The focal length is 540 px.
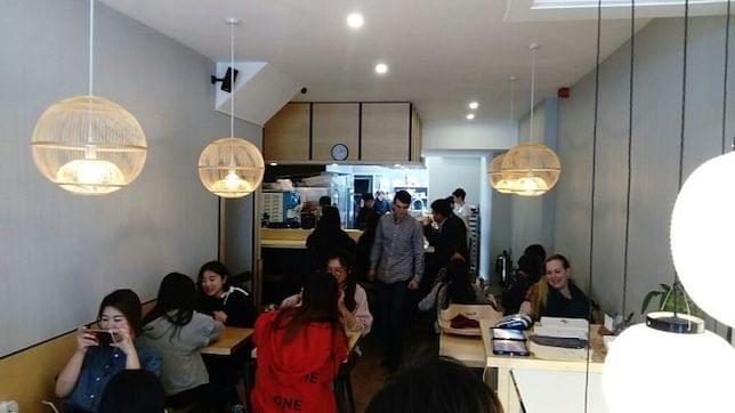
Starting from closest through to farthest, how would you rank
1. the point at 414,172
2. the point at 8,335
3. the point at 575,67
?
the point at 8,335
the point at 575,67
the point at 414,172

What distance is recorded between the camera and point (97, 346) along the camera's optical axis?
7.79ft

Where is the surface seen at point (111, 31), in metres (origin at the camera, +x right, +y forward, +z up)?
(-1.35, 2.87, 0.93)

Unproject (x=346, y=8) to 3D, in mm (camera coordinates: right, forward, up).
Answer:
(-108, 2787, 1017)

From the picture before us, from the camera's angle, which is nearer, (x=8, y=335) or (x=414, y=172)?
(x=8, y=335)

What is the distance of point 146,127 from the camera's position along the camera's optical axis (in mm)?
3209

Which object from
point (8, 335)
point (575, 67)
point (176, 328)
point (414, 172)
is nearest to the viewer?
point (8, 335)

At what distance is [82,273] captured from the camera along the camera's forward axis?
269cm

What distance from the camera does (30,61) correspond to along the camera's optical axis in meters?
2.32

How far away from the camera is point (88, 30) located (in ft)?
8.80

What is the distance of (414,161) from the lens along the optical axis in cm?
561

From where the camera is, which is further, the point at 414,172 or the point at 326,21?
the point at 414,172

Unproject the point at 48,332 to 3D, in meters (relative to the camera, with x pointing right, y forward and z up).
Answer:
(-1.46, 2.48, -0.58)

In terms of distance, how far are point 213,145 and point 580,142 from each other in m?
3.04

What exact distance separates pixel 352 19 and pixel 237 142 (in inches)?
35.9

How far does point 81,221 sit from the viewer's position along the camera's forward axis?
105 inches

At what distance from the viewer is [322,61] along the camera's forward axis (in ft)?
12.9

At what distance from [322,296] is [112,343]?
3.06 ft

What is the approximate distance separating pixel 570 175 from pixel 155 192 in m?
3.38

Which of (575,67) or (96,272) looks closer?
(96,272)

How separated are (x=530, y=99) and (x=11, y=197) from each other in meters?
4.72

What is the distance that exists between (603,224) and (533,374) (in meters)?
1.83

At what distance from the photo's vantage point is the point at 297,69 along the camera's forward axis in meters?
4.21
